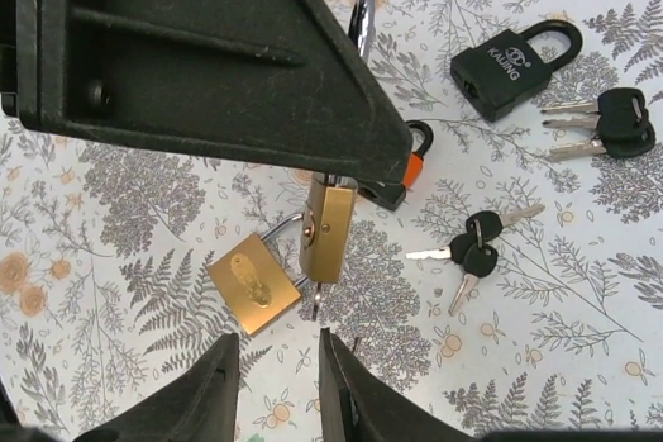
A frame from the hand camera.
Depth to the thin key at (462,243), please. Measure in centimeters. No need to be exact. Roughly 35 cm.
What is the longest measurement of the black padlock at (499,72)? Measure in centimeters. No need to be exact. Roughly 9 cm.
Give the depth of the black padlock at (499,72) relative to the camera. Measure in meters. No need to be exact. Roughly 0.35 m.
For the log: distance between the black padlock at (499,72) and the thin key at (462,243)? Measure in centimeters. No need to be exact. Roughly 13 cm.
